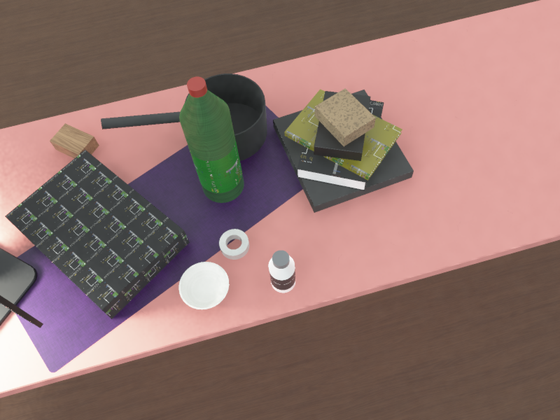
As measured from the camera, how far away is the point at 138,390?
5.401 feet

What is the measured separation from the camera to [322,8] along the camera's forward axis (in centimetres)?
241.9

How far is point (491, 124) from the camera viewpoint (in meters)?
1.167

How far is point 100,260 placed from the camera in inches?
39.06

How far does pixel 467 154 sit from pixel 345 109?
299mm

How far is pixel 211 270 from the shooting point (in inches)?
40.17

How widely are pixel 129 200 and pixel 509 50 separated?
943mm

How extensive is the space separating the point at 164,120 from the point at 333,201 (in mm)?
382

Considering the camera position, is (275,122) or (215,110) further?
(275,122)

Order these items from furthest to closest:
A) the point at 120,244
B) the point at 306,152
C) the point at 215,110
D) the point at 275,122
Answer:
the point at 275,122 > the point at 306,152 > the point at 120,244 > the point at 215,110

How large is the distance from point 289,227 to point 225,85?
1.168ft

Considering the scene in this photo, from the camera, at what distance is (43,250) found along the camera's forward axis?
1.007 m

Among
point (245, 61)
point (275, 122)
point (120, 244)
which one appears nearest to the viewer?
point (120, 244)

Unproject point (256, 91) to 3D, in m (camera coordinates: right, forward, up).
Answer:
(-0.050, 1.145, 0.255)

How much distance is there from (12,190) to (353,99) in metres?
0.748

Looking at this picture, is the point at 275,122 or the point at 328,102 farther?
the point at 275,122

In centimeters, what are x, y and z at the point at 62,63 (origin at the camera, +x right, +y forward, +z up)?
(-95.1, 232.8, 64.2)

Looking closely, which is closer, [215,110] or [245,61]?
[215,110]

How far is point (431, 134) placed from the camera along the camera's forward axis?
116.2 cm

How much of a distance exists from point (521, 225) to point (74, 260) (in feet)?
2.830

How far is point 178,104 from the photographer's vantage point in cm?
123.5

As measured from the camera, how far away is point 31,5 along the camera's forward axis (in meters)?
2.516

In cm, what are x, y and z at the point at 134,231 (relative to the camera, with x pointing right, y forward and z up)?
(-27.9, 101.8, -4.1)
